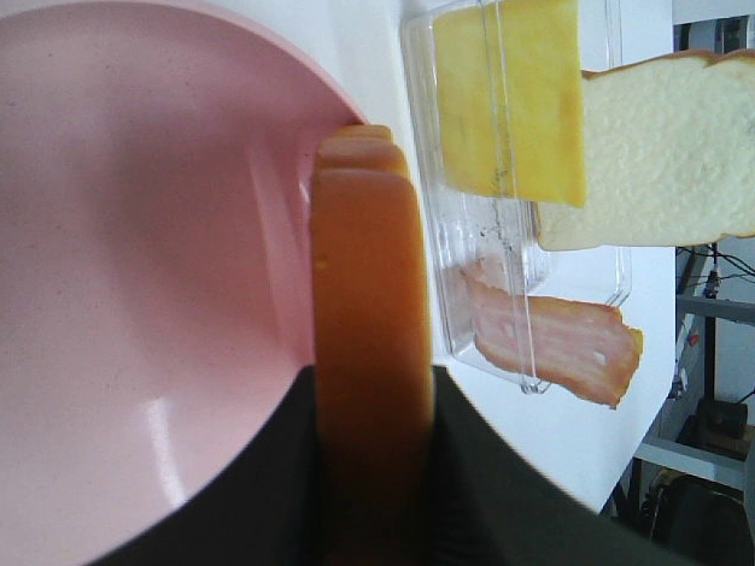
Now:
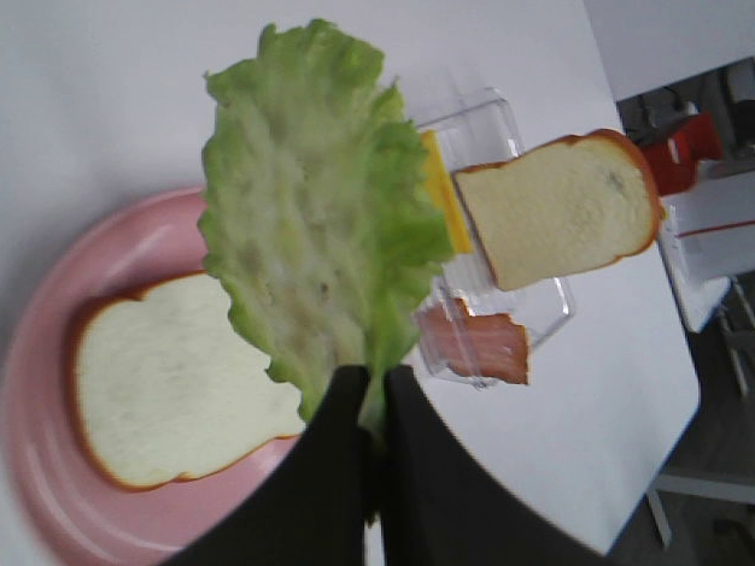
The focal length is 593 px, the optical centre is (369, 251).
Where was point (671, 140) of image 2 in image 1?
hidden
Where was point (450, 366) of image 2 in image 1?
[483, 351]
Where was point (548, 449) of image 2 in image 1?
[547, 442]
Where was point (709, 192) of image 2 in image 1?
hidden
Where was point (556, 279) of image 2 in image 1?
[619, 249]
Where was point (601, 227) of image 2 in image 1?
[716, 189]
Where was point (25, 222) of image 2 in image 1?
out of view
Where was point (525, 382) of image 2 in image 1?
[614, 404]
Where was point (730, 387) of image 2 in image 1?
hidden
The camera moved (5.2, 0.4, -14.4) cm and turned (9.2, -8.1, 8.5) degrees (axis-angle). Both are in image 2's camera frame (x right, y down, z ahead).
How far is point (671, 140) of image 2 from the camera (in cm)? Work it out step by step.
Match in image 1: hidden, so can't triangulate
Depth by eye ≈ 170.1 cm
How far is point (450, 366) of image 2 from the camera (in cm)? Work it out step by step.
Match in image 1: (483, 351)
Lens distortion: small
Corrected for the turn = (483, 351) rotated by (-9.2, 8.1, -8.5) degrees = (602, 432)
Disparity in x = 602 - 450 = 152 px
Pixels from centre = 602 - 369 = 233 px
Depth = (focal length × move right - pixels from centre × move ahead) / disparity = (593 × 5.2 - 233 × (-14.4)) / 152 = (3083.6 - (-3355.2)) / 152 = 6438.8 / 152 = 42.4 cm
